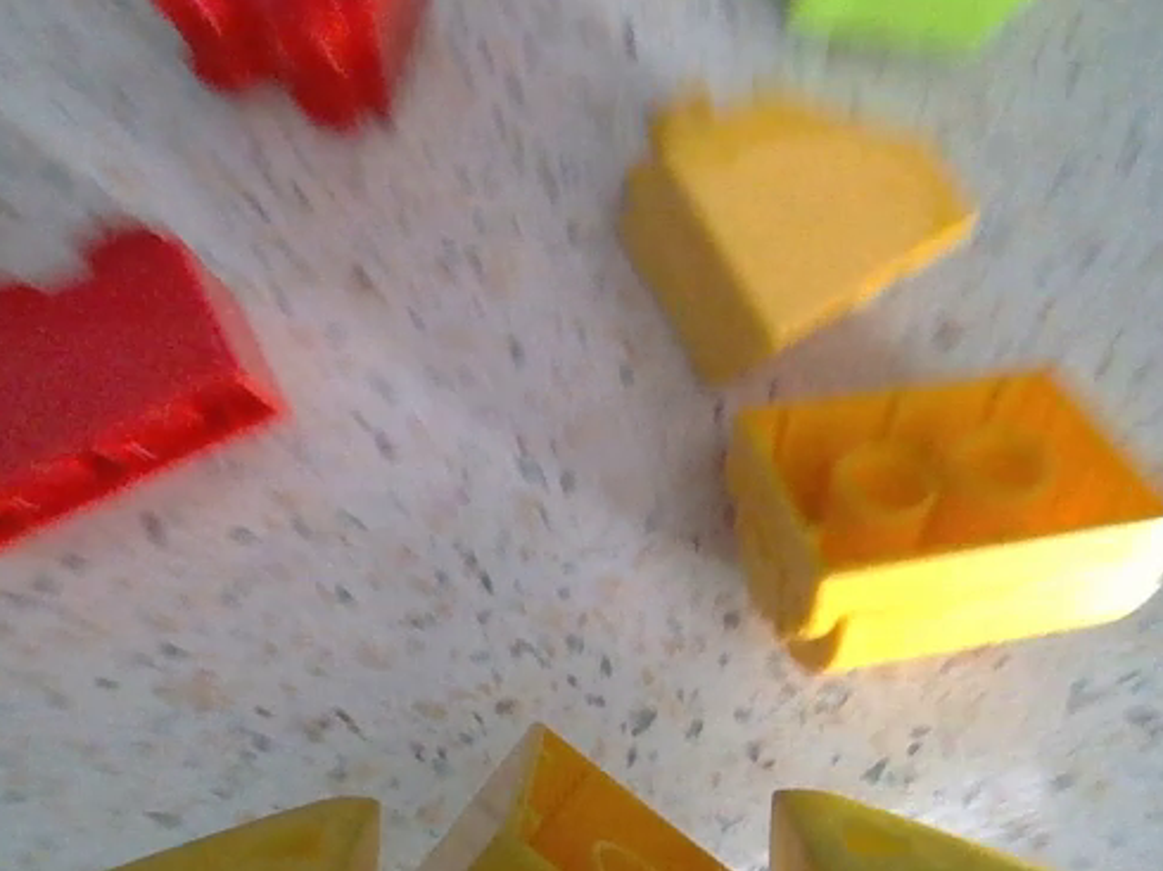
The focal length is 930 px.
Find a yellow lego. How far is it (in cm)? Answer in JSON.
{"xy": [770, 214], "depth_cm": 11.3}
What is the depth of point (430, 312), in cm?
13.9
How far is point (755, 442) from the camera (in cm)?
12.5
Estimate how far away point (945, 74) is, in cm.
15.0
